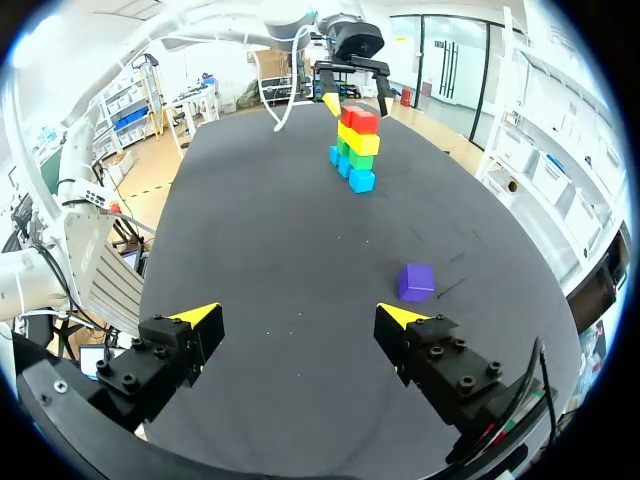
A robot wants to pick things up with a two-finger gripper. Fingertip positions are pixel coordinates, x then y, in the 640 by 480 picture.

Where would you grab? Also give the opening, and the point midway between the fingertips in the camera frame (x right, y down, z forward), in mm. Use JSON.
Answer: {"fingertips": [[382, 273], [441, 298]], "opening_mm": 75, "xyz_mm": [115, 58, 206]}

